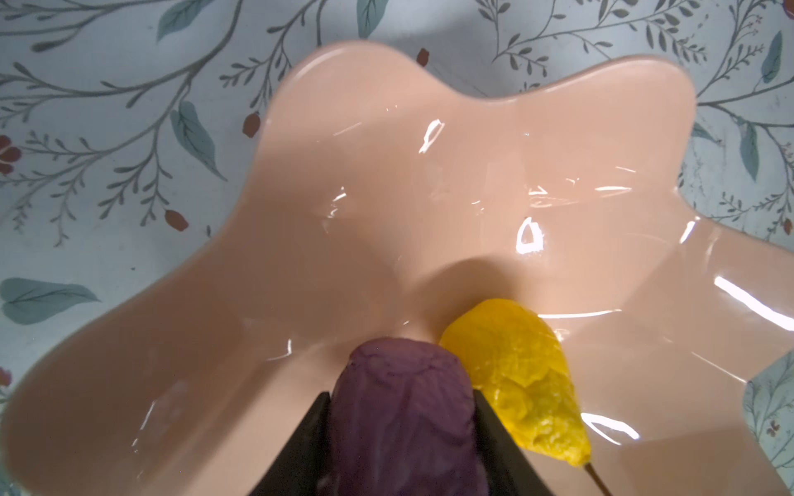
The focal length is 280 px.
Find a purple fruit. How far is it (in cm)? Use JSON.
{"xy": [401, 419], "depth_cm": 6.8}
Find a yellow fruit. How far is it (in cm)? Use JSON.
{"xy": [503, 342], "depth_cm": 10.6}
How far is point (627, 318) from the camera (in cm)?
13.0
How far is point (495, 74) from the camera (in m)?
0.141
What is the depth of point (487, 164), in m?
0.097
